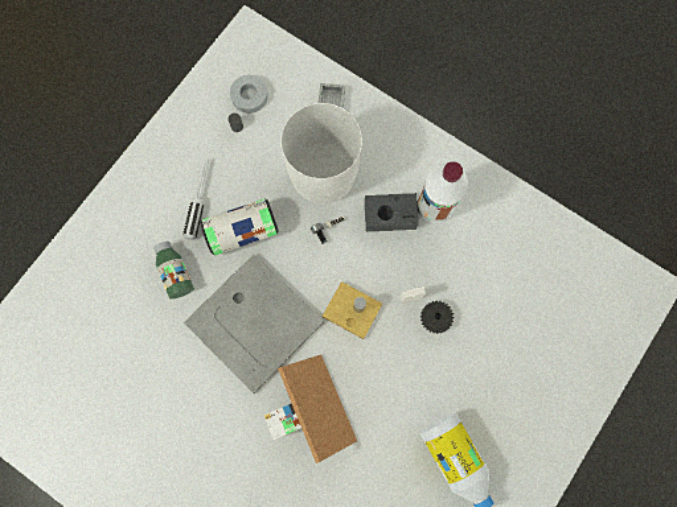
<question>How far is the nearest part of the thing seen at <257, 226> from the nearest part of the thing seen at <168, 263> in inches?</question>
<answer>Around 2.0 in.</answer>
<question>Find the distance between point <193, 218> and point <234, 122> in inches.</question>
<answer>Around 7.5 in.</answer>
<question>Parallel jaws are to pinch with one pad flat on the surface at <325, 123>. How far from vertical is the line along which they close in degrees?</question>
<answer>Around 88 deg.</answer>
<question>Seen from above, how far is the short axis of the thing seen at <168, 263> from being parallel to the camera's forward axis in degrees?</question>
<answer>Around 65 deg.</answer>
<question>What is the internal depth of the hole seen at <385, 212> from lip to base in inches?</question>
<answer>Around 0.9 in.</answer>
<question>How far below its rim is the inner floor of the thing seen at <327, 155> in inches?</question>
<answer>Around 5.8 in.</answer>
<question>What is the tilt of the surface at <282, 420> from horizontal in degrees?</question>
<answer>Around 0 deg.</answer>
